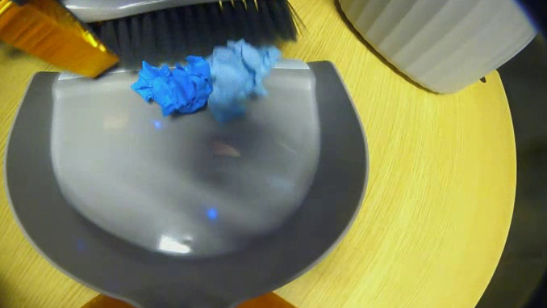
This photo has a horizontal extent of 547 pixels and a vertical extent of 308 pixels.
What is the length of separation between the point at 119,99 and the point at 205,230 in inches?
4.78

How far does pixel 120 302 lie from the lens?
8.4 cm

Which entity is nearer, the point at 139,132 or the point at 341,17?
the point at 139,132

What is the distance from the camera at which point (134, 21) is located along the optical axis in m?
0.129

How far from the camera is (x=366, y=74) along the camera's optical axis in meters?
0.252

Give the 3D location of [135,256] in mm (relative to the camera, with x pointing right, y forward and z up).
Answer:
(-77, 125, -70)

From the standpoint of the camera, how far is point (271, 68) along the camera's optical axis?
0.187 meters

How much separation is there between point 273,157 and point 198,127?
0.185 ft

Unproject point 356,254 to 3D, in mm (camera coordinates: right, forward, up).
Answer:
(74, 191, -88)

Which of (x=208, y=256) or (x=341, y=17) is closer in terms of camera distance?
(x=208, y=256)

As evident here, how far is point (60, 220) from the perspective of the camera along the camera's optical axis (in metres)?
0.108

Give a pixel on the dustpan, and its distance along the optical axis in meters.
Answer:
(181, 187), 0.156 meters

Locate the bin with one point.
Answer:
(430, 17)

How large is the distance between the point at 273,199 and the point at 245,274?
6.1 centimetres

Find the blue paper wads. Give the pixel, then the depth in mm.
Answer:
(202, 83), 162 mm

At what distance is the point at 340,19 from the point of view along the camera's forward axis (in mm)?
276

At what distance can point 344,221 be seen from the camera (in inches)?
5.34

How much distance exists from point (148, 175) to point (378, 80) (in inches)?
9.74

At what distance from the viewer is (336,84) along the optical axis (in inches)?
7.25

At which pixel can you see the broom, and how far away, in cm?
(189, 11), 14.5 cm
